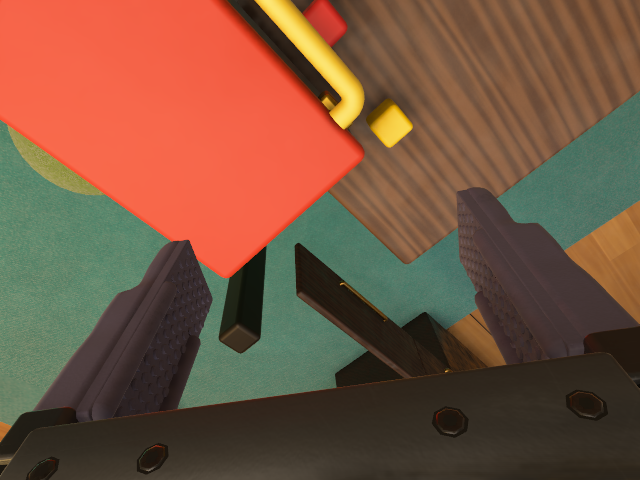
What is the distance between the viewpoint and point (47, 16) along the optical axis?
11.18 inches

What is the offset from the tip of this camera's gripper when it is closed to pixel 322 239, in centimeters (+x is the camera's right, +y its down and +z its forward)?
(0.6, -0.5, 126.3)

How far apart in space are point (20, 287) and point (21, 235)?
21.7cm

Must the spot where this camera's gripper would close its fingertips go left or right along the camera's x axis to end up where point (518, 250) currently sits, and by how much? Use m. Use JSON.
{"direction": "right", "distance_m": 0.047}

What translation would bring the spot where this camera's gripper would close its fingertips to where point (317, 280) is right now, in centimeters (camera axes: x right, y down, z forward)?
(-0.8, 9.1, 81.8)

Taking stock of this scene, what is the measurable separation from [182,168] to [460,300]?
144.6cm

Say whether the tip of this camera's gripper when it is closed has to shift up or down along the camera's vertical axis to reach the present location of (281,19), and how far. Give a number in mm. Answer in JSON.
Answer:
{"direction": "up", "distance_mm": 155}

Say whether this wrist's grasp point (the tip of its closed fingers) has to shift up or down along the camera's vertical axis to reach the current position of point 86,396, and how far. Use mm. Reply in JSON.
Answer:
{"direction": "down", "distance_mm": 31}

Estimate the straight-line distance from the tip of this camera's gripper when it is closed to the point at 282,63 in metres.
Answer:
0.213

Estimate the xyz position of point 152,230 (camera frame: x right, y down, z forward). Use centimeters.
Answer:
(-54.0, -3.1, 135.2)

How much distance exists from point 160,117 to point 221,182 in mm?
68

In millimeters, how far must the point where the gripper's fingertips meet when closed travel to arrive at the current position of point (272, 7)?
209

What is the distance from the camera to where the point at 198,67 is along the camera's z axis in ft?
1.008

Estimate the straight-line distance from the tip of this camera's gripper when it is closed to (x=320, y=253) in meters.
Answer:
1.293

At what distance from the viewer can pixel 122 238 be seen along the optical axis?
1.359 metres

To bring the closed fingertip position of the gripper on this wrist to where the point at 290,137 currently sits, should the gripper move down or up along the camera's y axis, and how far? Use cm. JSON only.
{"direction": "up", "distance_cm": 8.6}

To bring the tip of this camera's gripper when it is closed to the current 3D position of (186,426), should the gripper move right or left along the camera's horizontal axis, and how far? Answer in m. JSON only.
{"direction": "left", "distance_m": 0.023}

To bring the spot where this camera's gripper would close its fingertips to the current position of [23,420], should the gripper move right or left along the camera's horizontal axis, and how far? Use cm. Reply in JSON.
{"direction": "left", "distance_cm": 6.2}

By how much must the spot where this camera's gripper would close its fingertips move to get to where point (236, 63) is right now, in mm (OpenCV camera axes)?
(-63, -133, 154)

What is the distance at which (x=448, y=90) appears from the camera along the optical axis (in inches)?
16.61
